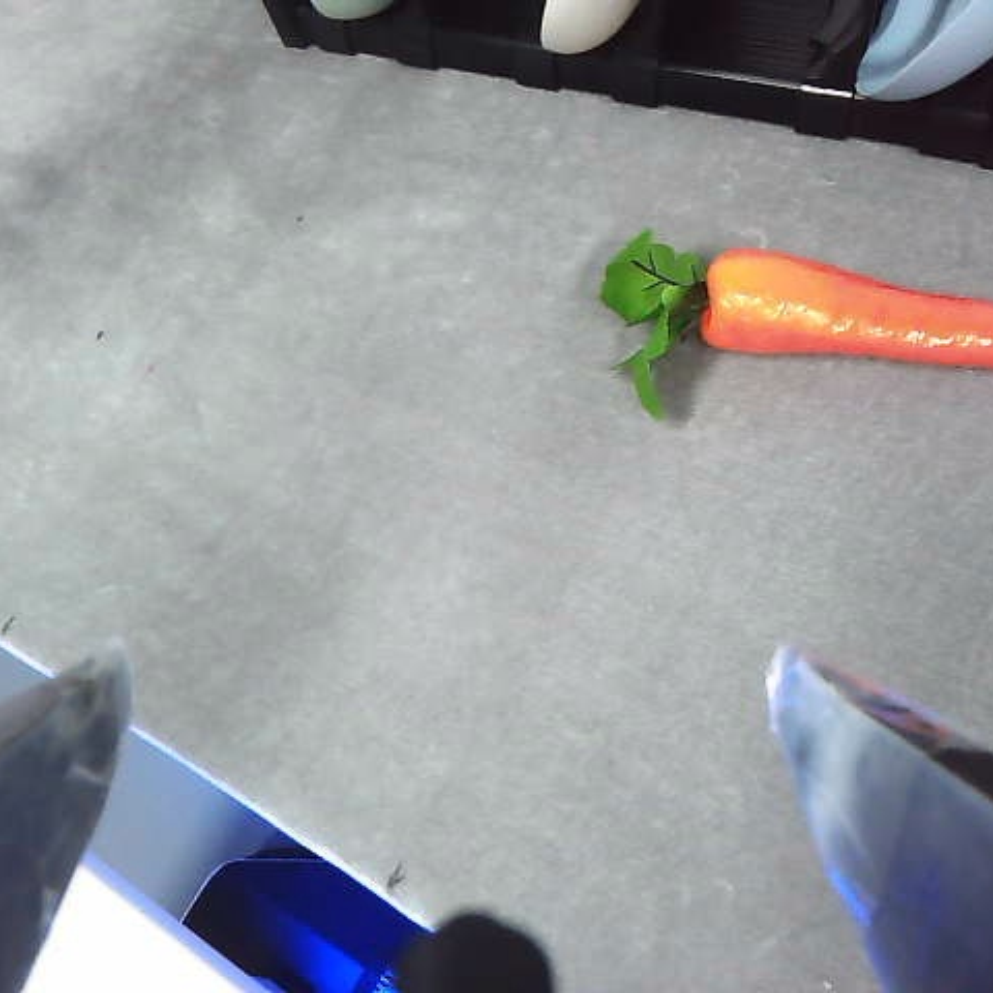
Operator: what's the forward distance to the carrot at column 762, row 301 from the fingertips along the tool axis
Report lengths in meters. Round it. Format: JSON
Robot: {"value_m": 0.25}
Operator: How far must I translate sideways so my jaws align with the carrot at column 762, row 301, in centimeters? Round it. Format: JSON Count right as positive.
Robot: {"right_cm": 12}
